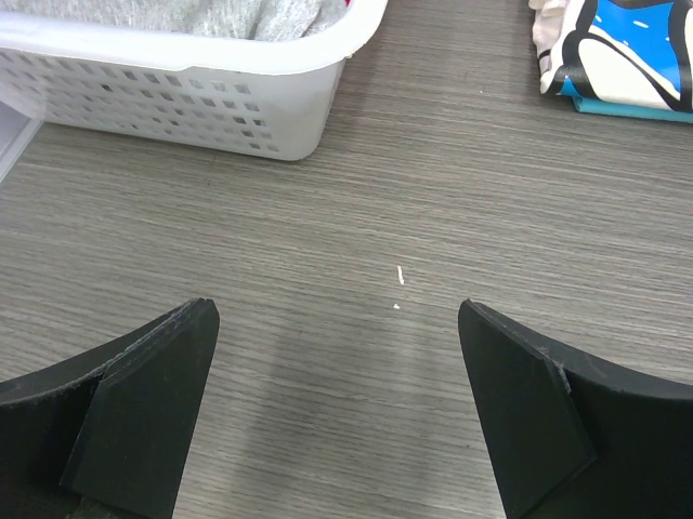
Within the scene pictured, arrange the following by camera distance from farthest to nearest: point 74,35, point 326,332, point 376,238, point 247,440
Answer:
1. point 376,238
2. point 326,332
3. point 247,440
4. point 74,35

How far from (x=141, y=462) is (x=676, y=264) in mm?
254

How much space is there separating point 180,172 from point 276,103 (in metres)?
0.095

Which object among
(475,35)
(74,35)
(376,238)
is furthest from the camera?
(475,35)

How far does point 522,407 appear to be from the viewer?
3.93 inches

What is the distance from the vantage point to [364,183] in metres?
0.246

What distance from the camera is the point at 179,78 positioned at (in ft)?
0.583

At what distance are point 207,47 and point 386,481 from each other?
0.600ft

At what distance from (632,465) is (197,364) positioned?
11.2cm

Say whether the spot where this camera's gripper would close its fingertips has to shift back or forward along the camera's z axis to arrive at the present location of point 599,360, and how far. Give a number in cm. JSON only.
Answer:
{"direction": "back", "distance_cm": 5.7}

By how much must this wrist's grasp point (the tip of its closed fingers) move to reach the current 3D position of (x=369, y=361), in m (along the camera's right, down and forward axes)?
(0.014, 0.029, 0.050)

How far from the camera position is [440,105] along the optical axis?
272 millimetres

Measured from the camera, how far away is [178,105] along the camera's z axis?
0.667 ft

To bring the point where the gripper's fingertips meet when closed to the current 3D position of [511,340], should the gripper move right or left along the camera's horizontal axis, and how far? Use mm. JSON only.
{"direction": "right", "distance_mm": 44}

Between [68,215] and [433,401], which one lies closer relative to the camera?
[433,401]

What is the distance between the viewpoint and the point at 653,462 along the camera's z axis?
6.0 cm

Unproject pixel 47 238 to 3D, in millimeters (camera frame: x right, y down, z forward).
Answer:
(-166, -13, 233)

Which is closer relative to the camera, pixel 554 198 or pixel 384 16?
pixel 554 198

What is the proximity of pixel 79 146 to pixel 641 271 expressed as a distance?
331 mm

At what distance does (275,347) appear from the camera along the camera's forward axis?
20.3cm

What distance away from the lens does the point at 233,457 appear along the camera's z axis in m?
0.182

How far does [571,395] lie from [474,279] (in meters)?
0.141

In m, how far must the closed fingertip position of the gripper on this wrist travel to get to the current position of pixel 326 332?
0.060

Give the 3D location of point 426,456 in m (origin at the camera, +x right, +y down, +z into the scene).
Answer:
(0.034, 0.084, 0.181)

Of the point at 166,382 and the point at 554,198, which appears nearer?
the point at 166,382

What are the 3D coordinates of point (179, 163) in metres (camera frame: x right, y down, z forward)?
(-0.101, -0.059, 0.255)

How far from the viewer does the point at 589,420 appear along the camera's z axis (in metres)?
0.073
